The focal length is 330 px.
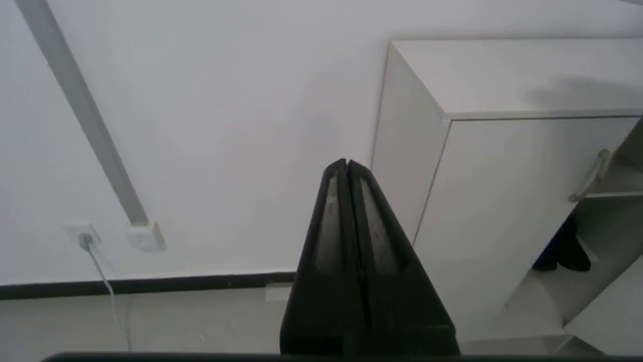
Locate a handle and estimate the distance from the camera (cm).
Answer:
[593, 176], 40.8 cm

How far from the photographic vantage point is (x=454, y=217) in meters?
0.434

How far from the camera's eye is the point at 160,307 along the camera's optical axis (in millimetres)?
932

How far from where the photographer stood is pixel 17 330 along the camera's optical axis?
0.882m

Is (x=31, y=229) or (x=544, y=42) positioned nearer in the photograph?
(x=544, y=42)

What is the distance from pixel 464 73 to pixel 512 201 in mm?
177

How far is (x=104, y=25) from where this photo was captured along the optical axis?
493 millimetres

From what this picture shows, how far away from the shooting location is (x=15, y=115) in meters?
0.576

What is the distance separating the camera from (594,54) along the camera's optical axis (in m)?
0.483

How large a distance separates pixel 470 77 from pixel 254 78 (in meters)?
0.345

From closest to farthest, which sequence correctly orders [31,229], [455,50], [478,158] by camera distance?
[478,158], [455,50], [31,229]

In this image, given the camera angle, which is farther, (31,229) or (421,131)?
(31,229)

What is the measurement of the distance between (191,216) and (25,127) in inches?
13.61

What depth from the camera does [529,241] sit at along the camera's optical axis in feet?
1.638

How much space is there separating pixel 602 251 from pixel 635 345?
0.679 feet

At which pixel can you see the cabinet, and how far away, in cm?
(482,201), 41.8 cm

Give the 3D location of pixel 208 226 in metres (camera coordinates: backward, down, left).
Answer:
(-0.803, 0.101, 0.273)

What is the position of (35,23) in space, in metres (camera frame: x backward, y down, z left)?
(-0.472, -0.235, 0.412)

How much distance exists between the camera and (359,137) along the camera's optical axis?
663 millimetres
